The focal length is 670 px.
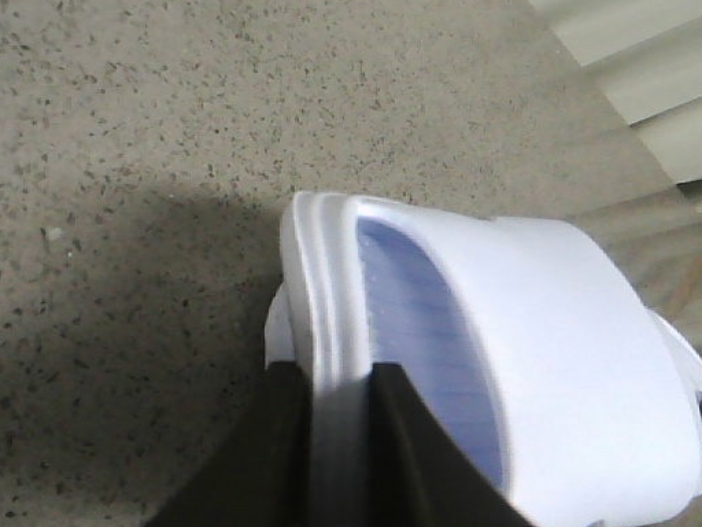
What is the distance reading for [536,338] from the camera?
6.45 inches

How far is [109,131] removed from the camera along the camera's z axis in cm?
20.2

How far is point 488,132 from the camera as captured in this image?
43.1cm

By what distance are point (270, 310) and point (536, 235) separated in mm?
93

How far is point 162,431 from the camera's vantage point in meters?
0.197

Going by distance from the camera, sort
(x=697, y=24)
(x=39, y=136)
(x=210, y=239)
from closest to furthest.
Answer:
(x=39, y=136)
(x=210, y=239)
(x=697, y=24)

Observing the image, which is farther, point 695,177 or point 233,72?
point 695,177

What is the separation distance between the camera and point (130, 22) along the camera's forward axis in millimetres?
218

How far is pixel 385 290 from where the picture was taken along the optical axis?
0.520 ft

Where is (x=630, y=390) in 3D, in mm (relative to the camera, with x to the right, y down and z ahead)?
(73, 33, 183)

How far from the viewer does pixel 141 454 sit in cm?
19.0

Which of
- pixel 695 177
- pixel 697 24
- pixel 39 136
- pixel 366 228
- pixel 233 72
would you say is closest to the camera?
pixel 366 228

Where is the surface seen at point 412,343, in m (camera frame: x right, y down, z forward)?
(0.014, 0.019, 0.161)

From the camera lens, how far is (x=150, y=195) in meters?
0.209

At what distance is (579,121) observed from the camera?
593 millimetres

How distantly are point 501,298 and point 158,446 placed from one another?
10.5cm

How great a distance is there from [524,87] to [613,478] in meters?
0.381

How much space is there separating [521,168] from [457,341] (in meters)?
0.329

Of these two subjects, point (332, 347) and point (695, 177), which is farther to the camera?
point (695, 177)

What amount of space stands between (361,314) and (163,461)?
0.103 meters

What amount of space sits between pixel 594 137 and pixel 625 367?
482 mm

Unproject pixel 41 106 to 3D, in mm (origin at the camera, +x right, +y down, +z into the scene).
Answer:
(-87, -44, 187)

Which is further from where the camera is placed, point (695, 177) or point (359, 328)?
point (695, 177)
